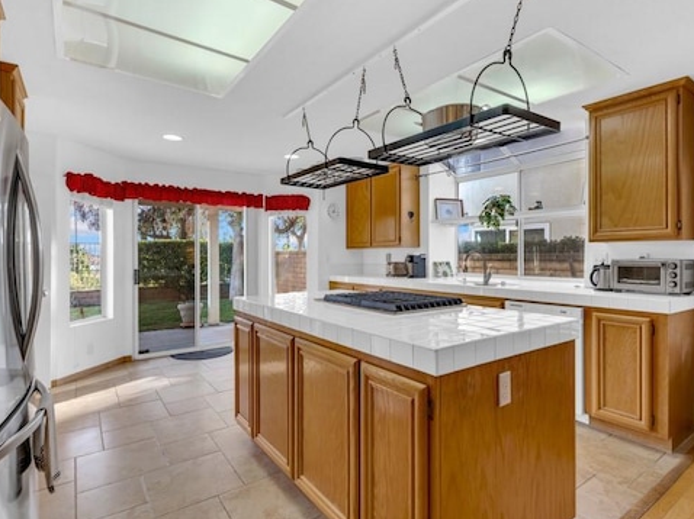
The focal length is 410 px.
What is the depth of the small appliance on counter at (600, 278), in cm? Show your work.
Opposite edges: (600, 263), (600, 290)
Physical size: about 20.7 cm
Apparent size = 290 - 263 = 27 px
Depth = focal length * physical size / apparent size = 410 * 20.7 / 27 = 314.3 cm
